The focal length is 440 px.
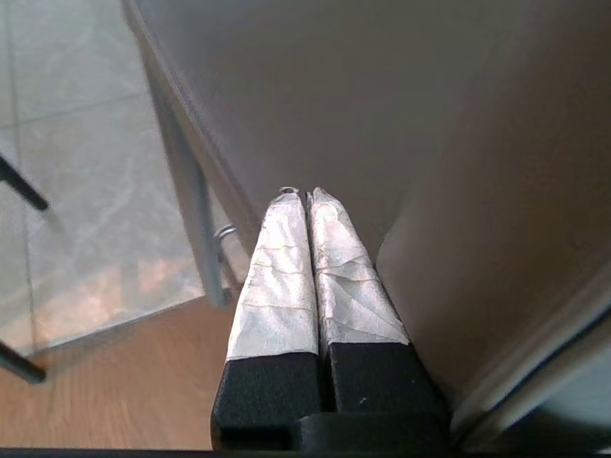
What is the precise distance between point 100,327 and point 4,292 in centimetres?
20.7

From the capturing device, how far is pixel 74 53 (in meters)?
1.162

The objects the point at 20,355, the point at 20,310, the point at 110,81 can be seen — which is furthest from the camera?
the point at 110,81

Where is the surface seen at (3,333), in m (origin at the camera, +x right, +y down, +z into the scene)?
(-0.532, 0.185, 0.714)

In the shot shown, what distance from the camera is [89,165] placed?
94.3cm

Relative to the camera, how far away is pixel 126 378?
695 millimetres

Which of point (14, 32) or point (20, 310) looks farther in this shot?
point (14, 32)

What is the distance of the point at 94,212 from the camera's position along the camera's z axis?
2.862ft

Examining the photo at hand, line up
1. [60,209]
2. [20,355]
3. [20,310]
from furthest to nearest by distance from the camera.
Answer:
1. [60,209]
2. [20,310]
3. [20,355]

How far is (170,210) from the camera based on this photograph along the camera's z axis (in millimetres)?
892

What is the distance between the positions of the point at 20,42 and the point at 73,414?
108.2 cm

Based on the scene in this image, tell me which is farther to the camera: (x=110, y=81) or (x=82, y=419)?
(x=110, y=81)

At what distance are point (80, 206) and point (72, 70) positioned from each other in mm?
481

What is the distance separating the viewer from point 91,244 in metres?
0.829

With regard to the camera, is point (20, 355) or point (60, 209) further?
point (60, 209)

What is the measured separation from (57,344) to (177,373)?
0.720ft

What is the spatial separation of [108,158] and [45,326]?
407mm

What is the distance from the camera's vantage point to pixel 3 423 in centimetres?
63.7

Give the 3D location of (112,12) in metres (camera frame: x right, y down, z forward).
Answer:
(-0.594, -0.670, 1.285)

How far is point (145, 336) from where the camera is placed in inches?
29.04

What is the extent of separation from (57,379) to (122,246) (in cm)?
26.9

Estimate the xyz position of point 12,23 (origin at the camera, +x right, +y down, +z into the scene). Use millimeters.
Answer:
(-882, -620, 1223)

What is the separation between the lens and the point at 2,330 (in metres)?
0.718
